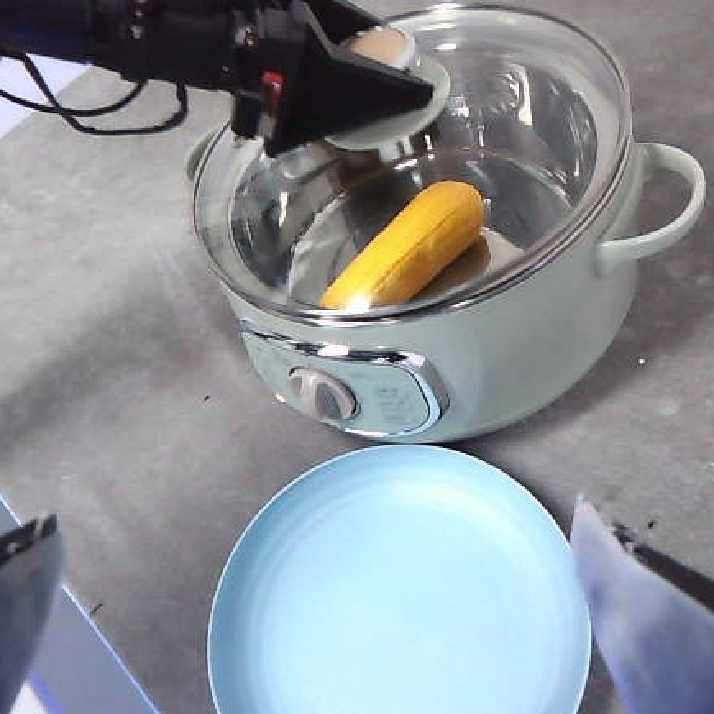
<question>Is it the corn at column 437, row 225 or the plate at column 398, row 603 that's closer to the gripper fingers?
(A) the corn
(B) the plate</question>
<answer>B</answer>
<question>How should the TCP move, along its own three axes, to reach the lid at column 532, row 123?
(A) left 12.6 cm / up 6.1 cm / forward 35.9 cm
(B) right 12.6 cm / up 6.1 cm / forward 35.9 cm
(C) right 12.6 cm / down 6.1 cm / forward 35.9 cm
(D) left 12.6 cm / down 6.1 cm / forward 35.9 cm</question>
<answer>B</answer>
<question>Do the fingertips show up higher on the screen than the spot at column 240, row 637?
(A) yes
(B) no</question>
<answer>A</answer>
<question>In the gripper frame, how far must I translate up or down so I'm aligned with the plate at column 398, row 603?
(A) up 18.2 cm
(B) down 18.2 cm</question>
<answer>B</answer>
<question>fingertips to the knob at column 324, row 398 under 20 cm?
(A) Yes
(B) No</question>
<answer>B</answer>
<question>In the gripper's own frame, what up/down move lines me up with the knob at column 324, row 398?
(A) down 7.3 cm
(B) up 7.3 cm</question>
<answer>A</answer>
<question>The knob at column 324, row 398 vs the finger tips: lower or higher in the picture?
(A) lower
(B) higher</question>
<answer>B</answer>
